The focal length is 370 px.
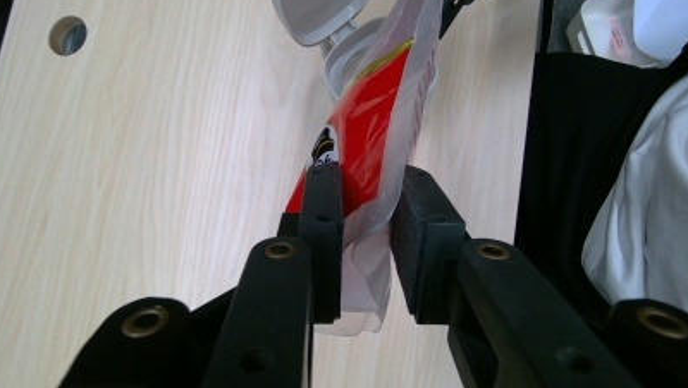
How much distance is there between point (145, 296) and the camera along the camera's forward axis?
376 millimetres

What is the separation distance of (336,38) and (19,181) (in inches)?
15.36

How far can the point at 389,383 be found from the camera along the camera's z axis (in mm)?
339

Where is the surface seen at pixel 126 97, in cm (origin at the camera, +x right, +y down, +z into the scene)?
(-24.0, -10.7, 40.8)

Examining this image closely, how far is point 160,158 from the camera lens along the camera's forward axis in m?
0.393

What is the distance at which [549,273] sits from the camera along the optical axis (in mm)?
415

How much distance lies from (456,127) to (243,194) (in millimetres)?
221

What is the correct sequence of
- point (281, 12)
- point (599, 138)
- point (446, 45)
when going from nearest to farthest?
1. point (281, 12)
2. point (446, 45)
3. point (599, 138)

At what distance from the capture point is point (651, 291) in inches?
13.15

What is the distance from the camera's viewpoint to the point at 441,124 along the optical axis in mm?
364

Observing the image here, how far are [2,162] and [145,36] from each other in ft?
0.705

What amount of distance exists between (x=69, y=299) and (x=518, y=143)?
480mm

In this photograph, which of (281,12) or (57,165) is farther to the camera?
(57,165)

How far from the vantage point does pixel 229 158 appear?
385 mm

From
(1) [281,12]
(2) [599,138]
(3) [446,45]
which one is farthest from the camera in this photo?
(2) [599,138]

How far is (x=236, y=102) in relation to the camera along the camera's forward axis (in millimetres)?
392

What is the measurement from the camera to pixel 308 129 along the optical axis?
37.8 cm

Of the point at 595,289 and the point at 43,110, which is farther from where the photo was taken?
the point at 43,110

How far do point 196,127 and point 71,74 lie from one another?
0.171 metres

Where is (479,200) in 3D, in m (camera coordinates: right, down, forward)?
(0.127, 0.006, 0.351)

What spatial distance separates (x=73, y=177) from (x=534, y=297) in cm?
47.3

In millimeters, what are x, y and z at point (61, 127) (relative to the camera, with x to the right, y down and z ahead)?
(-317, -74, 412)

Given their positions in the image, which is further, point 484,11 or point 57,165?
point 57,165
